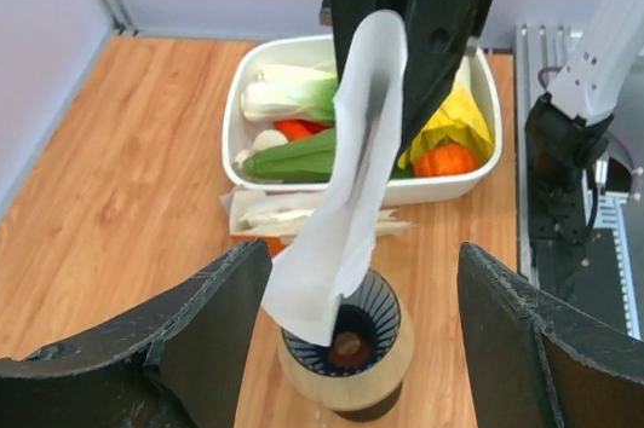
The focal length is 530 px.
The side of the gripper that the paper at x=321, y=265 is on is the left.
